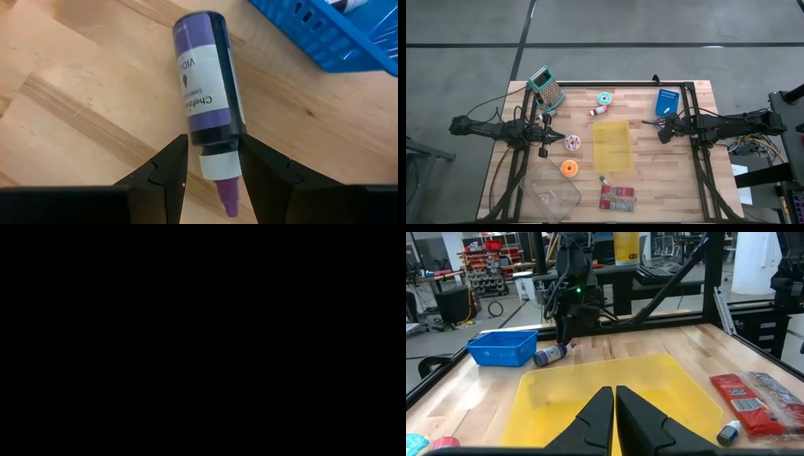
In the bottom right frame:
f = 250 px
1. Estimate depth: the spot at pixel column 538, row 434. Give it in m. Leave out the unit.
0.368
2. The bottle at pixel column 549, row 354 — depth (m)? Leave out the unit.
0.583
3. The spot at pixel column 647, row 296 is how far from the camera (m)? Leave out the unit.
1.120
